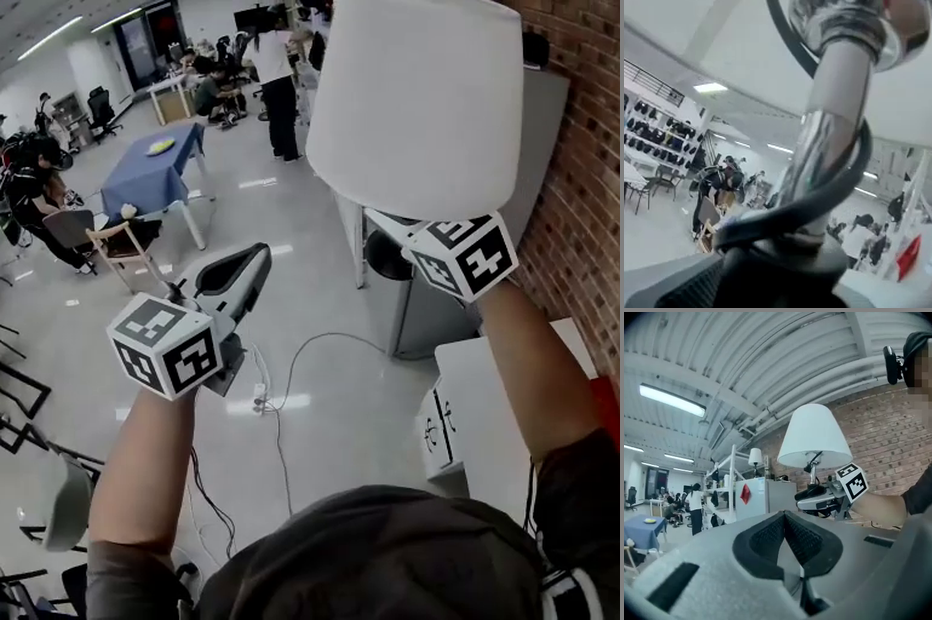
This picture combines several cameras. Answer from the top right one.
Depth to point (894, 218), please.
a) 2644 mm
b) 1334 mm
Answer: b
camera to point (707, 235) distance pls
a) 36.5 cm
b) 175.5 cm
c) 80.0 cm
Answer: b
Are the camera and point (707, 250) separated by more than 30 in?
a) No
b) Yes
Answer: b
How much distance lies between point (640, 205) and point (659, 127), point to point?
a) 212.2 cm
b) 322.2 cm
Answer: a
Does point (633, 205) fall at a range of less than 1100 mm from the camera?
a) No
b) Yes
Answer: a
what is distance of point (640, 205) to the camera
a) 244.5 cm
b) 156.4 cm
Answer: a
